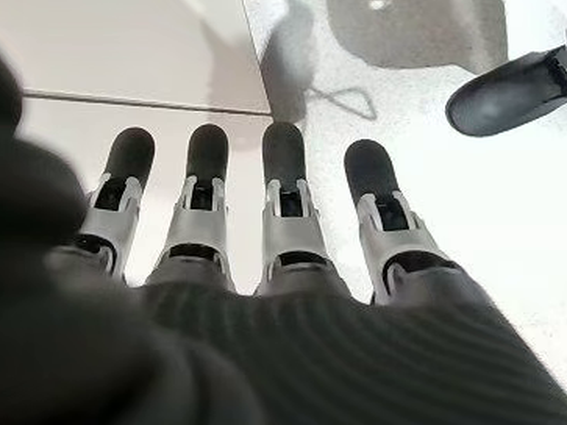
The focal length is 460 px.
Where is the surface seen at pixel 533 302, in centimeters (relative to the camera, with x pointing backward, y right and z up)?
(-53.9, 25.3, -8.9)

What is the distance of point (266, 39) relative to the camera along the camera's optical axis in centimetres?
54.0

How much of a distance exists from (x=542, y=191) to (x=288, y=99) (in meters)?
0.278

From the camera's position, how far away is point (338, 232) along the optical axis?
56.3 centimetres

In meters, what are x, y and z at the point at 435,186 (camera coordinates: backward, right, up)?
(-0.536, 0.162, 0.030)

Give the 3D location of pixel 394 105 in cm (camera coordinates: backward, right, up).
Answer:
(-52.8, 12.1, 11.9)

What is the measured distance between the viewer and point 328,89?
0.537 m

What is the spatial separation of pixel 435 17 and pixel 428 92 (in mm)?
80

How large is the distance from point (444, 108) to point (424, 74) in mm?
43

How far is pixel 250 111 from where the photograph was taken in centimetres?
42.3

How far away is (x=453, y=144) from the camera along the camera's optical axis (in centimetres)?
52.4

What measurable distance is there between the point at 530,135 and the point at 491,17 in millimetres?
126

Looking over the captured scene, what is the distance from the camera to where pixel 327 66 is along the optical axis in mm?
533

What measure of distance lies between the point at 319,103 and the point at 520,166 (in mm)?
214

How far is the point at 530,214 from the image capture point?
0.523 meters

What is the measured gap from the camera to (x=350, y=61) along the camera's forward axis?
0.528 m

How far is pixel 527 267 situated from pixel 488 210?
0.227 feet

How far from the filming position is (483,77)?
485 millimetres
